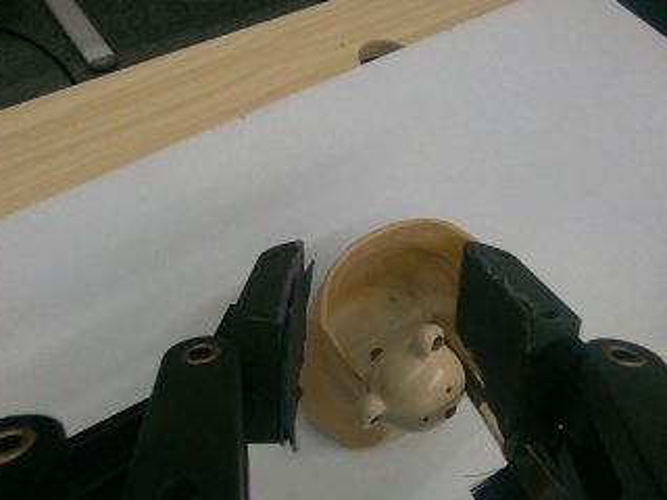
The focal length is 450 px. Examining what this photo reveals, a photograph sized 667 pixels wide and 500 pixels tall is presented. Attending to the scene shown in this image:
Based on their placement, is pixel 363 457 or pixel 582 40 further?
pixel 582 40

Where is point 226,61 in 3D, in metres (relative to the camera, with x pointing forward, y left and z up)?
(0.345, 0.081, 0.143)

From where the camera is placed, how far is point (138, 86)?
326 mm

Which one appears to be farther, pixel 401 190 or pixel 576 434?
pixel 401 190

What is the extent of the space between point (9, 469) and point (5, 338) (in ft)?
0.66

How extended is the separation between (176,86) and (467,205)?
0.732 ft

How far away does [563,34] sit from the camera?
0.39m

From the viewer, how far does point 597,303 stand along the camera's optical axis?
0.27 meters

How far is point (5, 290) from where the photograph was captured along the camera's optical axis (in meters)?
0.23

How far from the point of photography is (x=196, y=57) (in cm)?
34.4

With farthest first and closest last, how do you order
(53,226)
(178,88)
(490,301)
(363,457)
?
(178,88) → (53,226) → (363,457) → (490,301)

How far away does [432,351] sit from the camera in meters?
0.13

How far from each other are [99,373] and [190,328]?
0.148 feet

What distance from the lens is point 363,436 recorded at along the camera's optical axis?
19.4cm

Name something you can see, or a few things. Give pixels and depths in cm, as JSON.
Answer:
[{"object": "cup", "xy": [372, 303], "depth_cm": 22.4}]

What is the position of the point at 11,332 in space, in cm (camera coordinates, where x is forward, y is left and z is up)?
(21.7, 15.3, -3.9)

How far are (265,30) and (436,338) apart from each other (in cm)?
32.1

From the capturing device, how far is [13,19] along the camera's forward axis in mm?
1279
